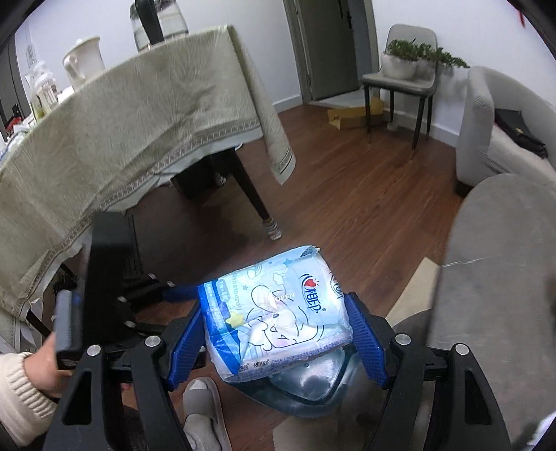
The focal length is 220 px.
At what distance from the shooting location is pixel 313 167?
1144 mm

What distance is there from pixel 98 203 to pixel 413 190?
1.157 meters

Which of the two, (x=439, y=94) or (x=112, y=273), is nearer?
(x=112, y=273)

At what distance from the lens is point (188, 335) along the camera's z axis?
0.081 meters

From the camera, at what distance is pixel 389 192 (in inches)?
36.06

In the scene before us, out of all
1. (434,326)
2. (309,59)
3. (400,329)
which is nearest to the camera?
(434,326)

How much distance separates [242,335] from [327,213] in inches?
32.81

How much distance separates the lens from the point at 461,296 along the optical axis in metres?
0.094

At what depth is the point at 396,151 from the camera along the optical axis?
1149mm

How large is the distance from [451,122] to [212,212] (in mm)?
1634

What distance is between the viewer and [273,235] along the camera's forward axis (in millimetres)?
833

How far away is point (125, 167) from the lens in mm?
345

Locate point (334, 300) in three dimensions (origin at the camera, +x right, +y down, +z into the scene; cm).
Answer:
(3.0, 3.9, 10.9)

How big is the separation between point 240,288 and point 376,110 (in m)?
1.705

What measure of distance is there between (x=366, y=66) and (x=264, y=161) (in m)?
2.268

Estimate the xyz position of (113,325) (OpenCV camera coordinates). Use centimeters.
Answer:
(-11.4, 6.7, 11.0)

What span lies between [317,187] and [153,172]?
768mm

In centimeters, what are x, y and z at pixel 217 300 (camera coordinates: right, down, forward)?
(-3.0, 3.7, 10.3)

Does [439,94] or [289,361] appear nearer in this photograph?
[289,361]

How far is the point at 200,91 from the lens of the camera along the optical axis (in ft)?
1.220

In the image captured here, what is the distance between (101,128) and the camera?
0.279 meters

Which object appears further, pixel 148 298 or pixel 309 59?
pixel 309 59

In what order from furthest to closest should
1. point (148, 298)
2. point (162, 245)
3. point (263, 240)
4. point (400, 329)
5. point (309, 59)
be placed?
point (309, 59) → point (162, 245) → point (263, 240) → point (400, 329) → point (148, 298)
